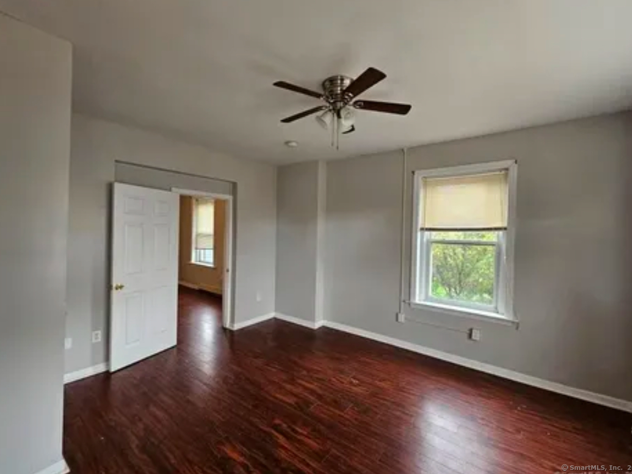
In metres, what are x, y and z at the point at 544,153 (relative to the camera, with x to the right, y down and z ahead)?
(2.15, -0.78, 2.89)

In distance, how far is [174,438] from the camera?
2110 mm

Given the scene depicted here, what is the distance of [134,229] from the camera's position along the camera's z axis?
10.5ft

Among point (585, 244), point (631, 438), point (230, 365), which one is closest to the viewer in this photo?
point (631, 438)

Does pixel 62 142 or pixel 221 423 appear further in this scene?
pixel 221 423

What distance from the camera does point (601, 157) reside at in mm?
2637

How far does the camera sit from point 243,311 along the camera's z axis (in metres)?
4.48

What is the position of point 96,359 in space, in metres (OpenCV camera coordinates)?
(-2.13, 1.19, 2.98)

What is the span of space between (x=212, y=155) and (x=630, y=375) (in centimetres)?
472

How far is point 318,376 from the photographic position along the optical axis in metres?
3.06

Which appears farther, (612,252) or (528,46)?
(612,252)

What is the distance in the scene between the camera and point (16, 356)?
62.3 inches

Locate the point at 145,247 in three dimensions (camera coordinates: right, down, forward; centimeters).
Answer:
(-183, 11, 332)

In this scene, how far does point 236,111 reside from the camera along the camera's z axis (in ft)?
8.82

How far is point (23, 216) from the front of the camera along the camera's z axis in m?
1.59

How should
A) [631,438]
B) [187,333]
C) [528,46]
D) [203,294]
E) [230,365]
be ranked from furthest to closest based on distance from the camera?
[203,294]
[187,333]
[230,365]
[631,438]
[528,46]

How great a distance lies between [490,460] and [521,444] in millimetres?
337

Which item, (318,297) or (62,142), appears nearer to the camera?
(62,142)

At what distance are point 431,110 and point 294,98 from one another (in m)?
1.16

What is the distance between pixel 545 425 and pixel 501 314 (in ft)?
3.40

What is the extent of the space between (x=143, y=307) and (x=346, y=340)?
8.09 feet

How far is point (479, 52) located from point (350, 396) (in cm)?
272

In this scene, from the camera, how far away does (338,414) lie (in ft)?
8.00
